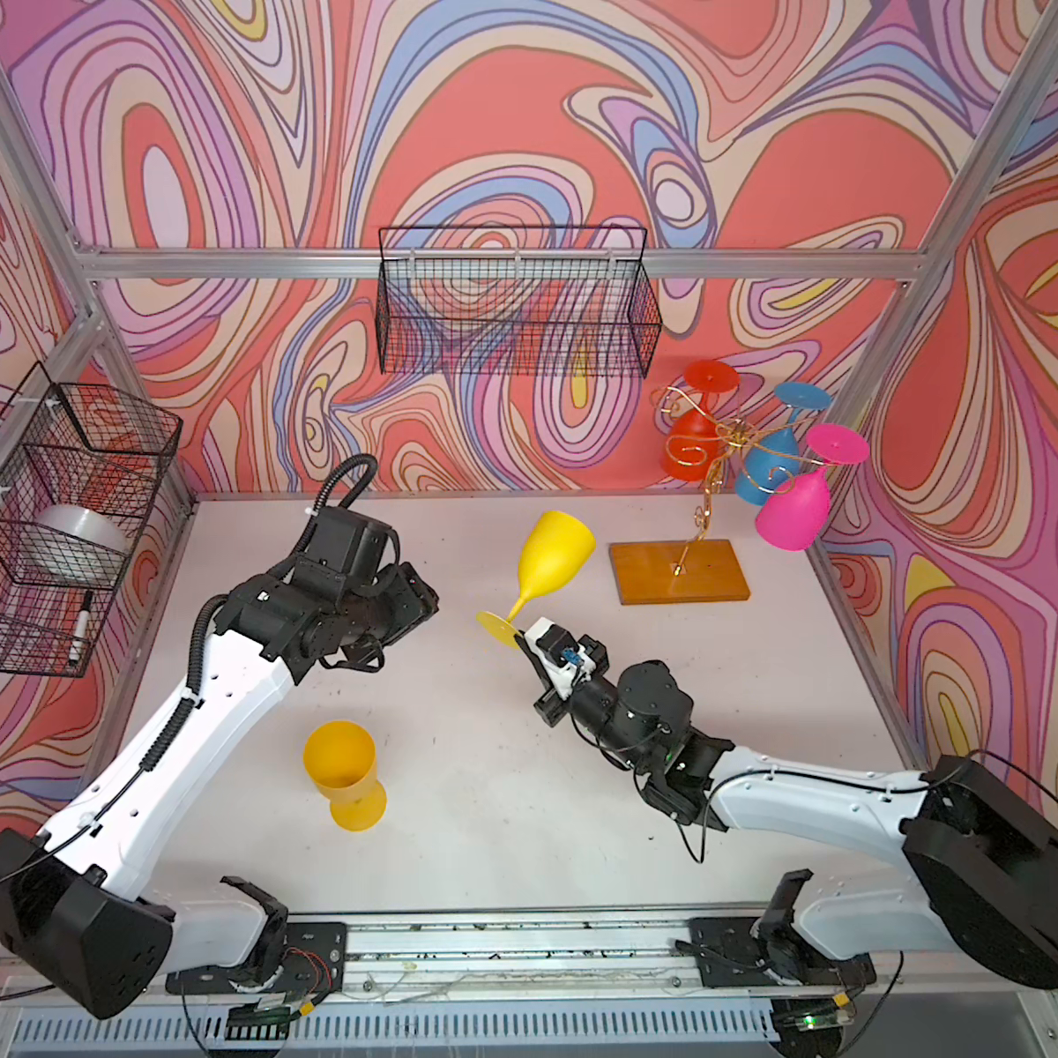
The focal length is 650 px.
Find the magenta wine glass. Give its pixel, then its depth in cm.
(794, 512), 89.0 cm
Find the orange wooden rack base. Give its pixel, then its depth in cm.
(684, 570), 110.5 cm
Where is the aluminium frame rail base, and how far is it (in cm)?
(586, 983), 73.9 cm
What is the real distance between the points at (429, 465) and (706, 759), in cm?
77.3
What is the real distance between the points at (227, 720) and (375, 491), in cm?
84.6
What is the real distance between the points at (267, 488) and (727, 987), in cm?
106.8
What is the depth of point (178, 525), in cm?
124.9
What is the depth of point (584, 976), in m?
0.737
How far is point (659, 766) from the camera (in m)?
0.639
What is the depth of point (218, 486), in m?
1.259
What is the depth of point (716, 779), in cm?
60.2
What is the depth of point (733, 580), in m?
1.111
